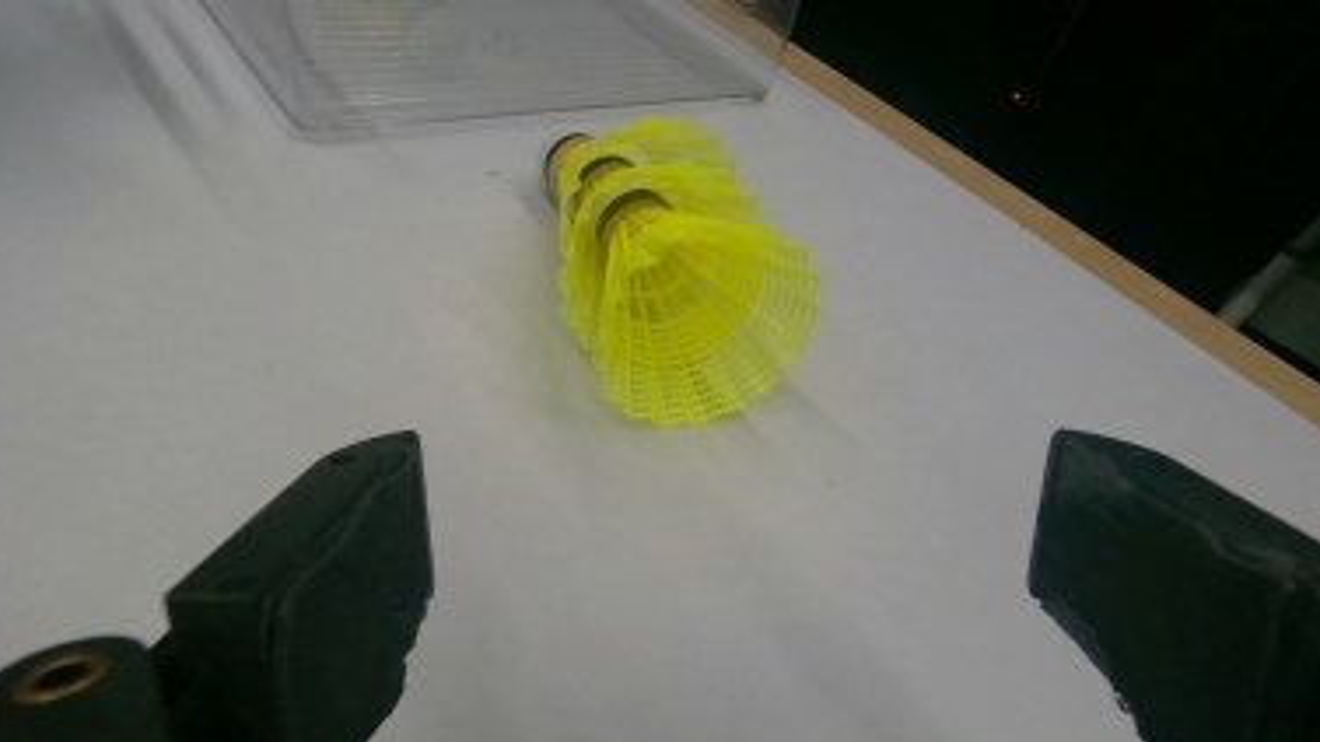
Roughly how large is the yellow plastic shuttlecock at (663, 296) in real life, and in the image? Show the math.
Actual size ≈ 7.4 cm
Edges: (564, 268), (807, 337)
Size in the image = √((807 − 564)² + (337 − 268)²) = 253 px
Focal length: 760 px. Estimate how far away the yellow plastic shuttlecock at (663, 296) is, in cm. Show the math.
Depth = focal length × actual size / size in the image = 760 × 7.4 / 253 = 22.2 cm
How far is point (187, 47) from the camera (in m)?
0.307
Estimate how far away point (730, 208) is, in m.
0.224
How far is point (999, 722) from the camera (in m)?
0.183
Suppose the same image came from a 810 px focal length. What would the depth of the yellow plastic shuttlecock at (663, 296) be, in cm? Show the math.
Depth = focal length × actual size / size in the image = 810 × 7.4 / 253 = 23.7 cm
